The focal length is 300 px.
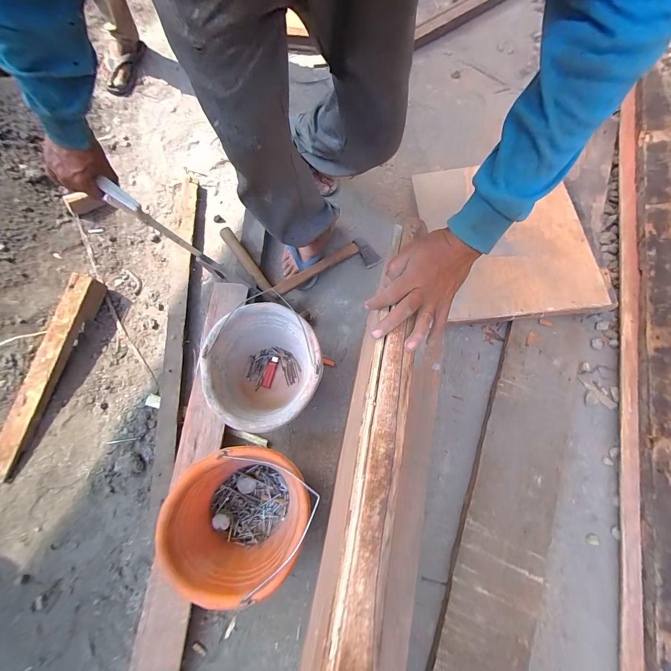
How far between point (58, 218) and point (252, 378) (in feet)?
2.460

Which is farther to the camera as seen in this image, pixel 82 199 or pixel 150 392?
pixel 82 199

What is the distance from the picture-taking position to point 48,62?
400 millimetres

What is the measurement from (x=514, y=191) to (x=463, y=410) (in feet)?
1.867

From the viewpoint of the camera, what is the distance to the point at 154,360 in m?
0.790

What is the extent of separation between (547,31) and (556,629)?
985 millimetres

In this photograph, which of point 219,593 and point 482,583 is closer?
point 219,593

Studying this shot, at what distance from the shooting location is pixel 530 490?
671 millimetres

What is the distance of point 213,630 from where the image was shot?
2.033 feet

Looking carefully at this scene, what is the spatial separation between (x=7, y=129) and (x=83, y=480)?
1055mm

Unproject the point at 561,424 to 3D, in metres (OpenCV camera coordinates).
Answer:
(0.528, 0.209, 0.710)

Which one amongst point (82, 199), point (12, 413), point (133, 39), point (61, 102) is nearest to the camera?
point (61, 102)

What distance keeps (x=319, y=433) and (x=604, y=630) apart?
705 millimetres

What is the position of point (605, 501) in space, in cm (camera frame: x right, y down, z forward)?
(61.8, 38.1, 69.3)

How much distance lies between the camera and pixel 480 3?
127.2 centimetres

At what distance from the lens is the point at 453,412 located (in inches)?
29.75

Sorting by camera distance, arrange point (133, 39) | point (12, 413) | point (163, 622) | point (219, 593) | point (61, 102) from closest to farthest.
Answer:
point (61, 102)
point (219, 593)
point (163, 622)
point (12, 413)
point (133, 39)

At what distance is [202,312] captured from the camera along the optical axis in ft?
2.755

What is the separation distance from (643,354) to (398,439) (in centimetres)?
77.2

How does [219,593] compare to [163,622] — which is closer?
[219,593]

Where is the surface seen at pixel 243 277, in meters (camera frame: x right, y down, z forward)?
(-0.242, -0.153, 0.794)

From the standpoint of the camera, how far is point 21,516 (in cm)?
64.4

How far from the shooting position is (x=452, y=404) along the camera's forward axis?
760 millimetres
